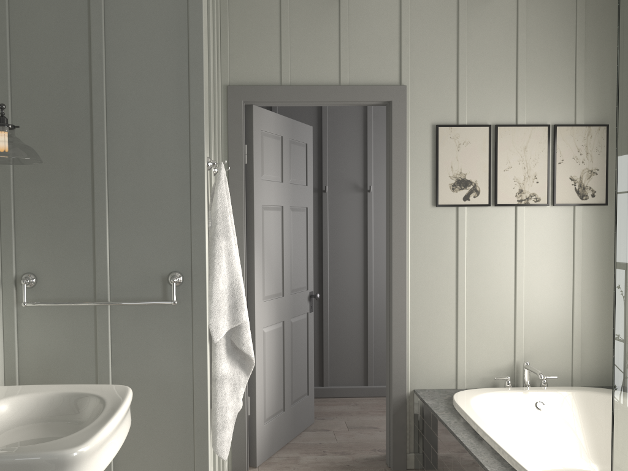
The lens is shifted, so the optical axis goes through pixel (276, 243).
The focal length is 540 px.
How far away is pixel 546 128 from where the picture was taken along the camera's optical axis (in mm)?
3077

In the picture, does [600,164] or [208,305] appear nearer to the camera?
[208,305]

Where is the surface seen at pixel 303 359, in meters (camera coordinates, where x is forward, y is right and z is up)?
(3.71, 0.19, -0.79)

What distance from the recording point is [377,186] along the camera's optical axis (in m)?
4.39

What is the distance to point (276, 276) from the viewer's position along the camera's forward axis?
3.35 m

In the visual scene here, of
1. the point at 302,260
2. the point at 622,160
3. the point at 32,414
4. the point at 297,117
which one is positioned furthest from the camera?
the point at 297,117

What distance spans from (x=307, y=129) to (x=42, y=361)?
7.71 feet

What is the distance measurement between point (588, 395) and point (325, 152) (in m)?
2.46

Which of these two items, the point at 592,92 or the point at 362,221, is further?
the point at 362,221

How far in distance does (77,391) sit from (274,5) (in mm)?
2301

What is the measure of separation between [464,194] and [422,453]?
146 centimetres

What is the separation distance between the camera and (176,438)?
207 centimetres

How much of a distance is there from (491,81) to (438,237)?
929 millimetres

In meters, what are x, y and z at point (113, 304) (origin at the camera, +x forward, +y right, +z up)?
(1.99, -0.60, -0.22)

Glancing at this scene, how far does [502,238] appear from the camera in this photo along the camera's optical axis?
3.11 meters

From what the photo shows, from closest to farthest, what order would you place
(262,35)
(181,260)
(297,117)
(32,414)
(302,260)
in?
(32,414)
(181,260)
(262,35)
(302,260)
(297,117)

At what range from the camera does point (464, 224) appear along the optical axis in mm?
3090

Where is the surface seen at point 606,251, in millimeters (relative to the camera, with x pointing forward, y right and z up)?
(3129, 1906, -45)

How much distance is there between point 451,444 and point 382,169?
7.93 feet

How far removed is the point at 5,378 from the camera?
2.03 m

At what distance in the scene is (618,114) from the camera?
55.1 inches

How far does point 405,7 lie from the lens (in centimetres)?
303

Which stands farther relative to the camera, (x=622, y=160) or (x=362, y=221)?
(x=362, y=221)
